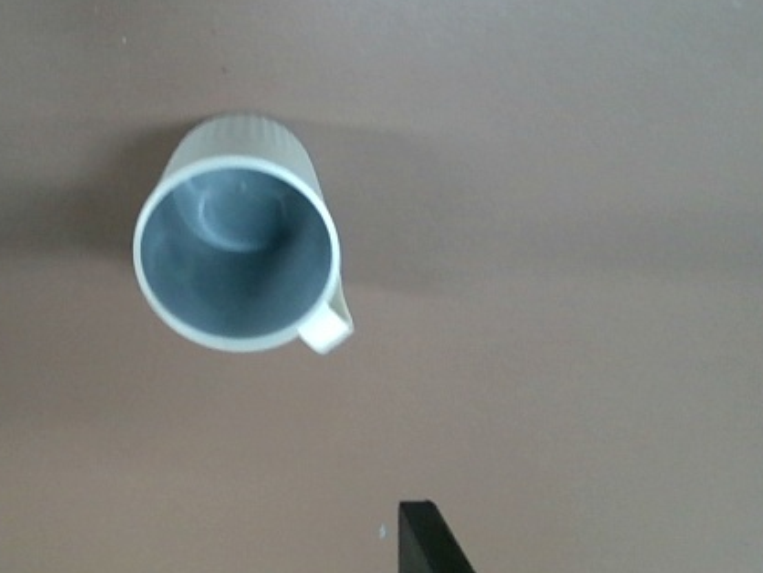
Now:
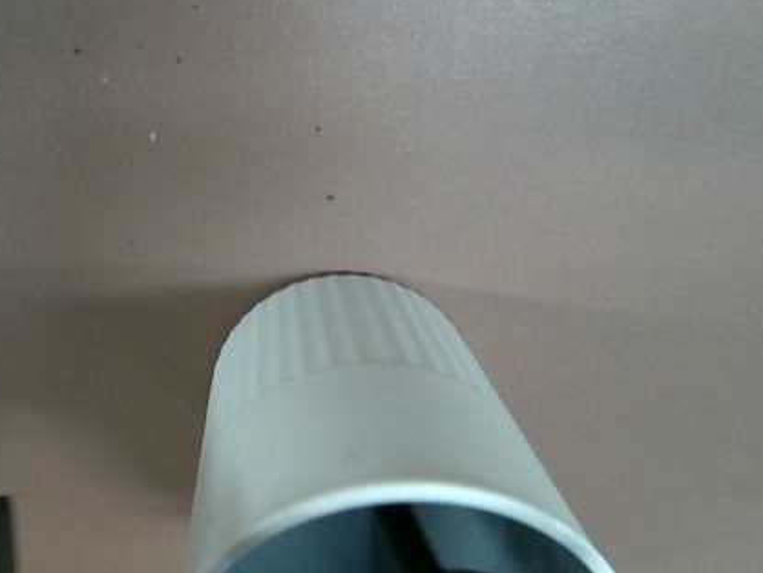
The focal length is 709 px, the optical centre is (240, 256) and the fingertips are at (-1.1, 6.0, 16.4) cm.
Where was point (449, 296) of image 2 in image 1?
[299, 125]
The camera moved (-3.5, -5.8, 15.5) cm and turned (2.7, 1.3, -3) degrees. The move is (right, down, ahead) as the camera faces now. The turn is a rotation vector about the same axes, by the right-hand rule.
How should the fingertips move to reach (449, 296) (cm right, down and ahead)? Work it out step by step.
Match in image 1: (299, 125)
Lens distortion: small
With the camera's turn undone = (299, 125) rotated by (-2.7, -1.3, 3) degrees = (288, 162)
Parallax in x = 288 − 449 = -161 px
Pixels from centre = 288 − 240 = 48 px
Depth = (focal length × move right − pixels from centre × move ahead) ÷ parallax = (709 × (-3.5) − 48 × 15.5) ÷ (-161) = (-2481.5 − 744) ÷ (-161) = -3225.5 ÷ (-161) = 20.0 cm
Right of the camera = (x − centre x) × depth ÷ focal length = (449 − 240) × 20.0 ÷ 709 = 5.9 cm
Down from the camera = (y − centre y) × depth ÷ focal length = (296 − 256) × 20.0 ÷ 709 = 1.1 cm
From the fingertips = (right, down, depth) − fingertips = (5.9, 1.1, 20.0) − (-1.1, 6.0, 16.4) = (7.0, -4.9, 3.6) cm
Would closing now pinch that exact spot? no
